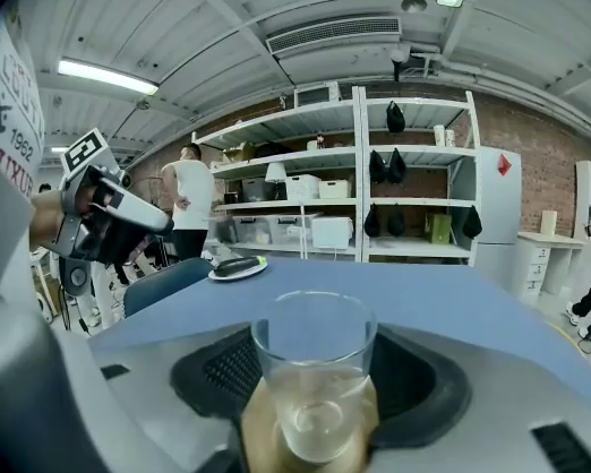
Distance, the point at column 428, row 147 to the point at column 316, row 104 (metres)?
1.00 metres
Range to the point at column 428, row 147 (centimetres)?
99 centimetres
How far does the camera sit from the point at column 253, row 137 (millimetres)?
1889 millimetres
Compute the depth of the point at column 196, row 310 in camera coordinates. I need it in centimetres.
32 centimetres
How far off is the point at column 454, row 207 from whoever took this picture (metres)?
1.27 metres
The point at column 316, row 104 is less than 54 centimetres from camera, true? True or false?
false
